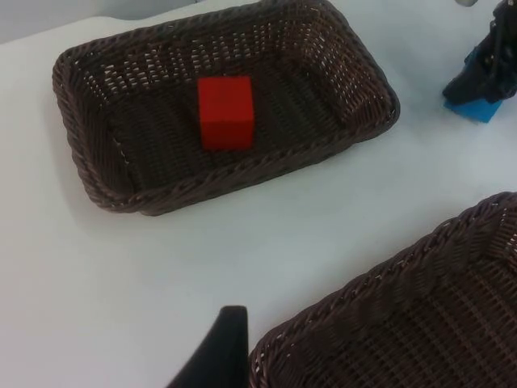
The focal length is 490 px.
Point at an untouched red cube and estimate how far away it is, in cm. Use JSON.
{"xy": [227, 116], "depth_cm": 44.5}
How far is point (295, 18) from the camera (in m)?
0.532
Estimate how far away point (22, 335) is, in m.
0.411
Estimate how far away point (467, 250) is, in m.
0.431
